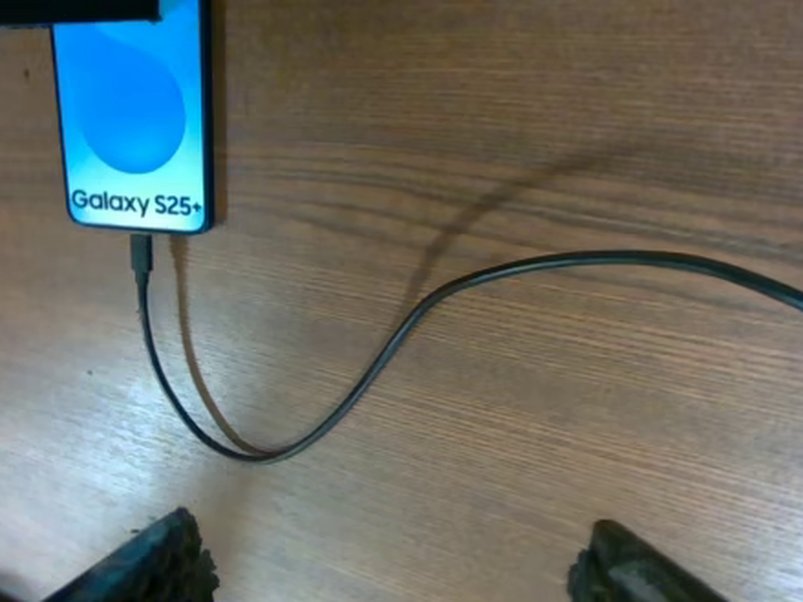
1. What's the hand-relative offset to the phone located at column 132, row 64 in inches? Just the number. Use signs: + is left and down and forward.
[5.0, -2.7, 9.2]
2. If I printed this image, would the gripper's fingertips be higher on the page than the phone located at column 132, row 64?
no
